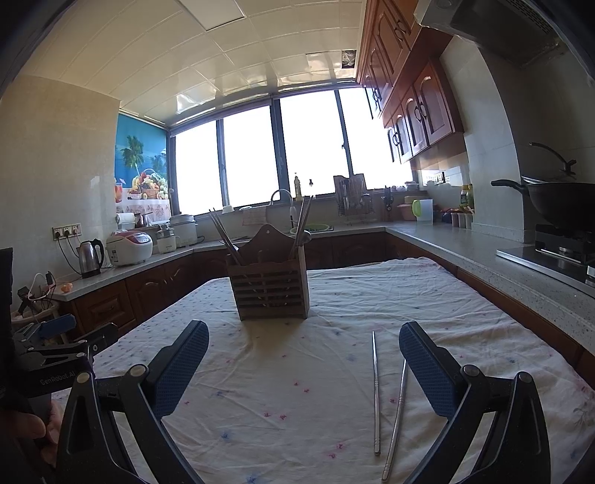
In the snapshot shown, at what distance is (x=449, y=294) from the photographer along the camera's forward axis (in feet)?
1.364

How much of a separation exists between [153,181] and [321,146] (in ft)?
6.018

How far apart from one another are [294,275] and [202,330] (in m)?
0.327

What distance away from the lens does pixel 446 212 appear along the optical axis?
126.5 cm

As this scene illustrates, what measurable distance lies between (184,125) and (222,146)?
65.2 cm

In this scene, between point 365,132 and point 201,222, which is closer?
point 365,132

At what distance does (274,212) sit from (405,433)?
2.037m

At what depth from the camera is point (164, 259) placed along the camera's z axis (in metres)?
1.320

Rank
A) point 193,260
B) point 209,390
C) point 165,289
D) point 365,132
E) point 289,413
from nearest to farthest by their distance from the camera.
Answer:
1. point 289,413
2. point 209,390
3. point 165,289
4. point 193,260
5. point 365,132

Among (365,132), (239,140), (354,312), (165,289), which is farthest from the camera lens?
(239,140)

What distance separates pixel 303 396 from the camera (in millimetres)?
227

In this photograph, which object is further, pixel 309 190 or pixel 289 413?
pixel 309 190

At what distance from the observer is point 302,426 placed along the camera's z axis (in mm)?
181

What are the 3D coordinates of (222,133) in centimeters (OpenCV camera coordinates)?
(-90.5, -137.3, 220.7)

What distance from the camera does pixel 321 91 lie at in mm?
1959

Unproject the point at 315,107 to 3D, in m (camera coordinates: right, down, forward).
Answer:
(0.140, -1.541, 2.036)

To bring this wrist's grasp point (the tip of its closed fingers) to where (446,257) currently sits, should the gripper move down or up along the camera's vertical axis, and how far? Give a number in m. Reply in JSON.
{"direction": "up", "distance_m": 0.031}

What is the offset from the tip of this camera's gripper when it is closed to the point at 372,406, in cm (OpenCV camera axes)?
(7.2, 12.1, 6.4)

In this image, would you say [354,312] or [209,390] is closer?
[209,390]

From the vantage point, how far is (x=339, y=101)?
6.472 feet

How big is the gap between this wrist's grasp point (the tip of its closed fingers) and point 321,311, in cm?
33.7

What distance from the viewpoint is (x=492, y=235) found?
0.684 metres

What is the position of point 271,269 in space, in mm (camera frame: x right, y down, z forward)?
(-58, 27, 428)

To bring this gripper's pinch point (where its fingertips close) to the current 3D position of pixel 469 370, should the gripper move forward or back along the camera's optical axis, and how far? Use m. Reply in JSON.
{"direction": "back", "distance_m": 0.073}

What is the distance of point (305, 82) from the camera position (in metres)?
1.894

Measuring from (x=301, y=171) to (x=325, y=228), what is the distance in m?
0.815

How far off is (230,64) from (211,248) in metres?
1.575
